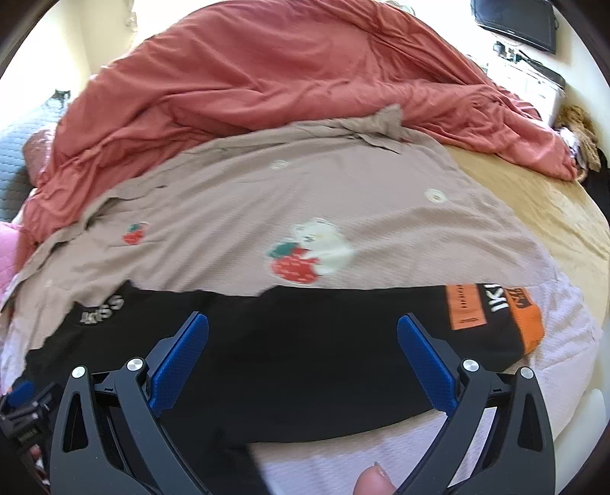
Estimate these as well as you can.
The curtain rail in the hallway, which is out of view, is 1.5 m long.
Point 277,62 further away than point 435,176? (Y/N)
Y

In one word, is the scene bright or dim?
Bright

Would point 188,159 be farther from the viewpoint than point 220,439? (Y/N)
Y

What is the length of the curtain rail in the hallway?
1.5 m

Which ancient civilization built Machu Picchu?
The Inca

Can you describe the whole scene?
A black garment with orange patches at one end is spread out on a bed, with the two jaws of a gripper with blue pads in front of it. Beneath it is a beige cloth with strawberry designs, and a crumpled red cover is pushed to the far side. A fingertip shows at the bottom edge, and a dark screen is mounted high up at the top right.

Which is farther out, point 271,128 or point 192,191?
point 271,128

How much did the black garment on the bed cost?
The photo can't show that.

